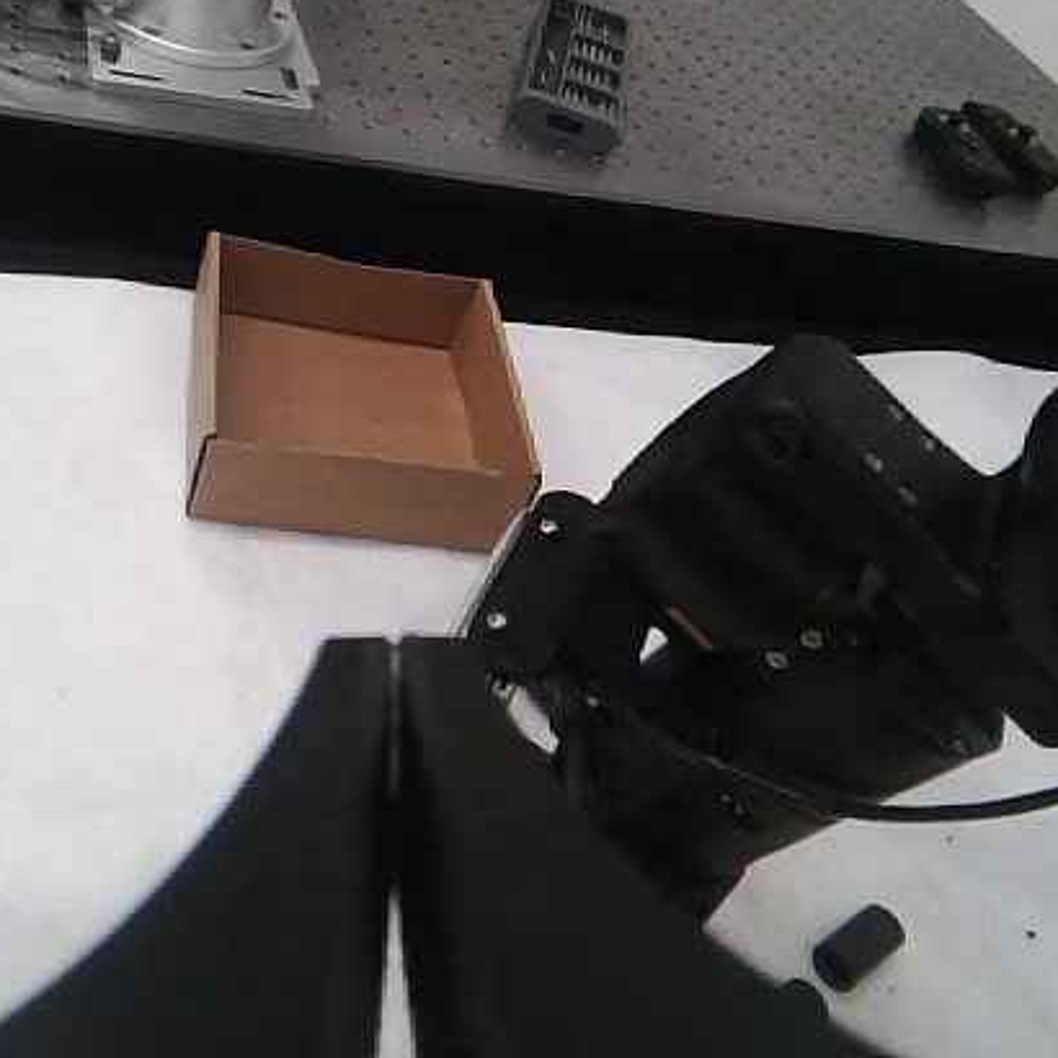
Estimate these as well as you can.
width of the cardboard box near column 357, row 411? Round it. -> 6 in
